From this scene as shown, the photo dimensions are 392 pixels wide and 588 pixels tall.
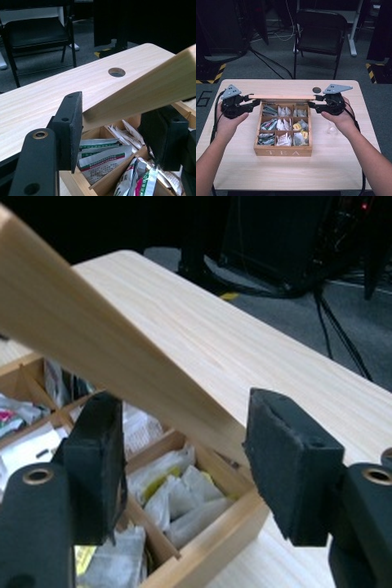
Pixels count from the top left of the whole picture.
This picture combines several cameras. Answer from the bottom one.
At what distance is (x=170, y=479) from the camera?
0.765 ft

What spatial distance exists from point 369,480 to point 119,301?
0.496 meters

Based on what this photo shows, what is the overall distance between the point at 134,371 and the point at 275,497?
0.044m

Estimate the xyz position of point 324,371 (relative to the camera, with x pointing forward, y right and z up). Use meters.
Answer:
(0.442, 0.151, 0.024)

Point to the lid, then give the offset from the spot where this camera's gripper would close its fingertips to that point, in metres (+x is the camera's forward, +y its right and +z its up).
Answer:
[79, 310], offset (-0.059, -0.014, 0.021)

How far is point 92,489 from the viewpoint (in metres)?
0.069

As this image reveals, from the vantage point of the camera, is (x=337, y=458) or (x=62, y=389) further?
(x=62, y=389)

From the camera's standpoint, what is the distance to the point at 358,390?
422mm

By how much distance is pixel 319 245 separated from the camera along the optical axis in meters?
1.684

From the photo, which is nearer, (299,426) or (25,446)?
(299,426)

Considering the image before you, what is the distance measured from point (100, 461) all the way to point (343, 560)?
0.049m

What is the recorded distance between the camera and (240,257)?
1.772 meters

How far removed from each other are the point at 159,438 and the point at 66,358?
0.200 m

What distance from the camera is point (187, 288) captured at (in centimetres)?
55.7

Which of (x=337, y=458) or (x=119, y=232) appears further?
(x=119, y=232)

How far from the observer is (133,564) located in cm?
20.6

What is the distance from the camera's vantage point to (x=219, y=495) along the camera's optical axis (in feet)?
0.844

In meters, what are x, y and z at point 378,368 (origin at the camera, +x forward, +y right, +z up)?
(1.463, 0.700, 0.092)
